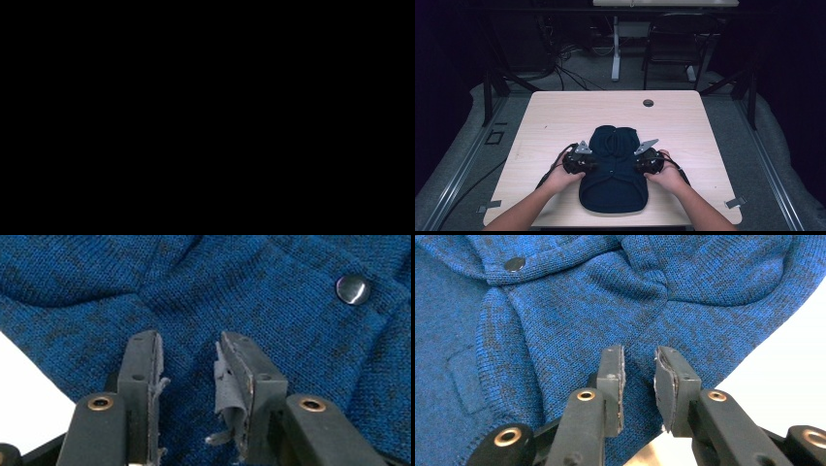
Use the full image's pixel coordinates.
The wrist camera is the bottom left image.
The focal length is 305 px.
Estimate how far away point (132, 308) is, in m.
0.11
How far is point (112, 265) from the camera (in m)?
0.11
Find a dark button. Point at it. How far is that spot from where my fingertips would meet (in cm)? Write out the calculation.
Where the fingertips would meet: at (189, 363), depth ≈ 11.4 cm
Dark button: at (351, 288), depth ≈ 10.1 cm
Forward = object depth - fingertip depth = 10.1 - 11.4 = -1.3 cm
Right of the fingertips ≈ 5.3 cm
Down from the fingertips ≈ -2.6 cm
Straight-line distance = sqrt(forward^2 + right^2 + down^2) = sqrt((-1.3)^2 + 5.3^2 + (-2.6)^2) = 6.0 cm
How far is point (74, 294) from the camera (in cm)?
11.1
